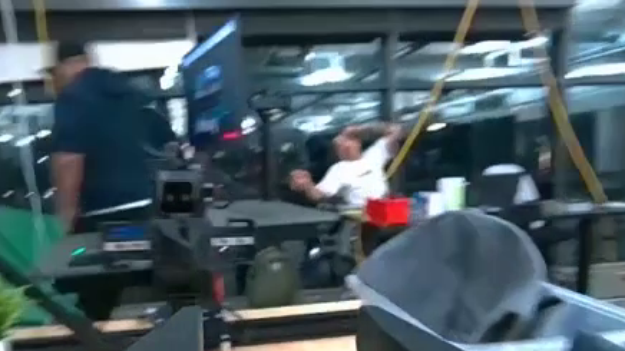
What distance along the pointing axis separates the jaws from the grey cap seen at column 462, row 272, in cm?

34.1

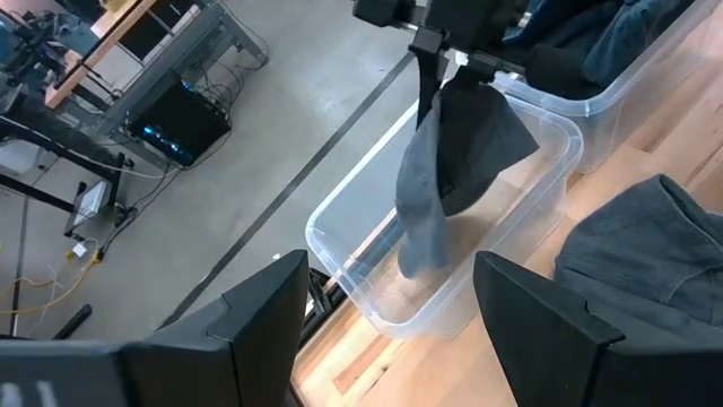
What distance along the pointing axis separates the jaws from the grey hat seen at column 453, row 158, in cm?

20.7

